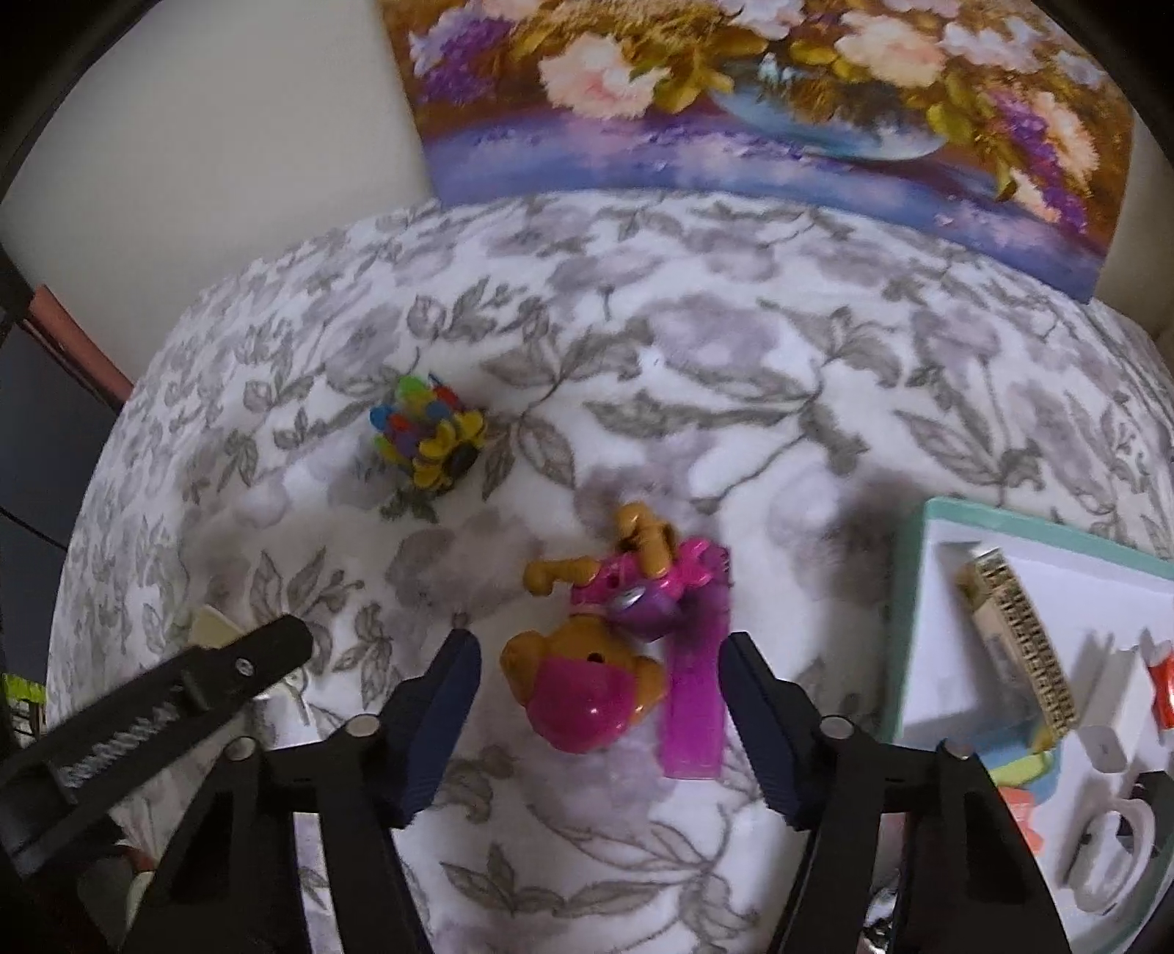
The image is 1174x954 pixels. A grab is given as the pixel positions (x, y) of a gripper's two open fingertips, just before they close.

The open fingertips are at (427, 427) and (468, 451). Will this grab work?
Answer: No

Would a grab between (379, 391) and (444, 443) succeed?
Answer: No

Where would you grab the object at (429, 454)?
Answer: [[431, 527], [456, 383]]

